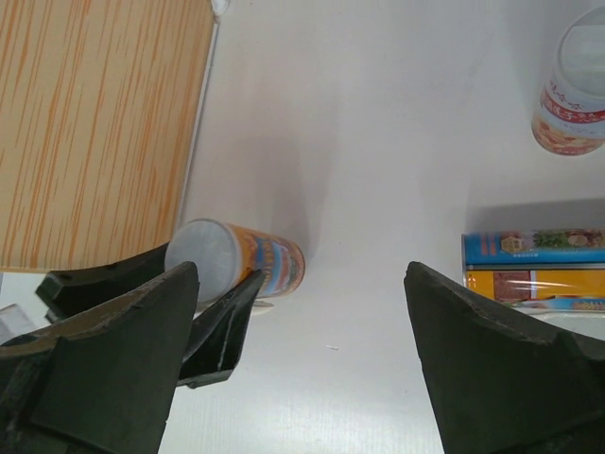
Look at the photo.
Is the tall can seen at (568, 123) positioned to the left or right of the gripper in this frame? Use a full sentence.
Answer:
With the gripper as reference, the tall can seen at (568, 123) sits to the right.
How far must I push the gripper forward so the fingertips line up with the tall can seen at (568, 123)? Use a full sentence.
Answer:
To be level with the tall can seen at (568, 123), the gripper must still advance 15.4 centimetres.
